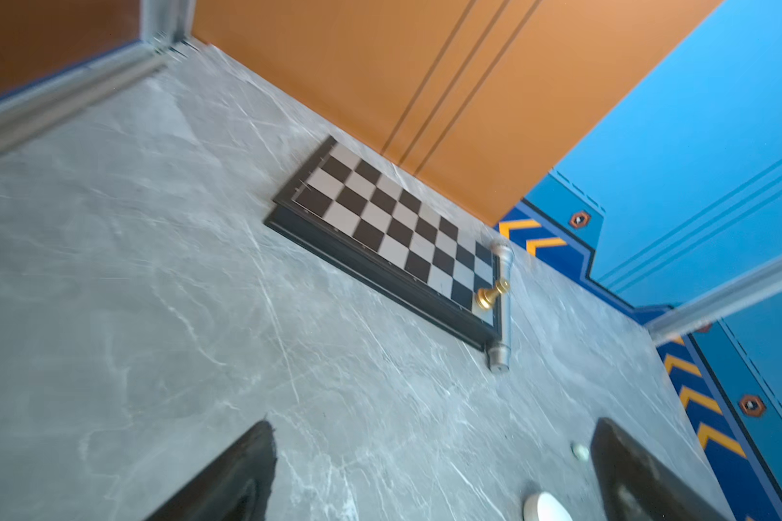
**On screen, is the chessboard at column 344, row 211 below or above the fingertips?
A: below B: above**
B

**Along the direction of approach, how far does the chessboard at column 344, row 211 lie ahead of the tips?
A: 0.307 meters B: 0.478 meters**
A

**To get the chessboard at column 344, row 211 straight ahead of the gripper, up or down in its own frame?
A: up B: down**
B

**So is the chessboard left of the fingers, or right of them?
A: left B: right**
A

